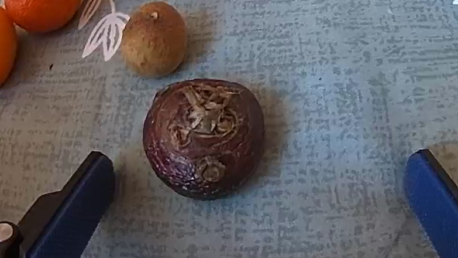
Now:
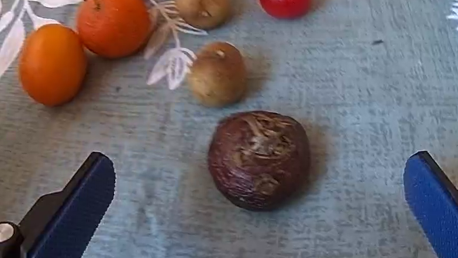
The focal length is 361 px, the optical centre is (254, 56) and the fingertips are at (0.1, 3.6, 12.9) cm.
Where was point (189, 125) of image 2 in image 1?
[127, 101]
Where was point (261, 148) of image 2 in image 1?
[202, 124]
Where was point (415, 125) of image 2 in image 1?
[387, 87]
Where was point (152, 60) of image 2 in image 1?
[86, 30]
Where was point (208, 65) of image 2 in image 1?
[140, 30]
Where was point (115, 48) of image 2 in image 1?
[44, 21]
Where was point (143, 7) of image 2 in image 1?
out of view
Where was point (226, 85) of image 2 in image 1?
[162, 51]
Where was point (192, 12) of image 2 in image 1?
out of view
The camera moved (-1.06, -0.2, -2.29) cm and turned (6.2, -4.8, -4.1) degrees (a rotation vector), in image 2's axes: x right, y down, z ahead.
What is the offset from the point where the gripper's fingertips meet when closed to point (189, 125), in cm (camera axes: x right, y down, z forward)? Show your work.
Same point in image 1: (127, 101)
Lens distortion: too large to triangulate
Depth by eye ~ 15.4 cm
Right of the camera = (x - centre x) * depth / focal length = (189 - 254) * 15.4 / 361 = -2.8 cm
Down from the camera = (y - centre y) * depth / focal length = (125 - 56) * 15.4 / 361 = 2.9 cm
Offset = (right, down, depth) - fingertips = (-2.8, 2.9, 15.4) - (0.1, 3.6, 12.9) = (-2.9, -0.7, 2.5) cm
Would the fingertips close on that exact spot? no
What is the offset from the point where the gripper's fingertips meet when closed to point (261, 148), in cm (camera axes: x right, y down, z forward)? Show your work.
Same point in image 1: (202, 124)
Lens distortion: small
Without the rotation = (202, 124) rotated by (-6.2, 4.8, 4.1) degrees = (225, 162)
Parallax in x = 225 - 261 = -36 px
Pixels from centre = 225 - 254 = -29 px
Depth = (focal length * move right - pixels from centre * move ahead) / parallax = (361 * (-1.06) - (-29) * (-2.29)) / (-36) = (-382.66 - 66.41) / (-36) = -449.07 / (-36) = 12.5 cm
Right of the camera = (x - centre x) * depth / focal length = (261 - 254) * 12.5 / 361 = 0.2 cm
Down from the camera = (y - centre y) * depth / focal length = (148 - 56) * 12.5 / 361 = 3.2 cm
Offset = (right, down, depth) - fingertips = (0.2, 3.2, 12.5) - (0.1, 3.6, 12.9) = (0.1, -0.4, -0.4) cm
Would the fingertips close on that exact spot? yes
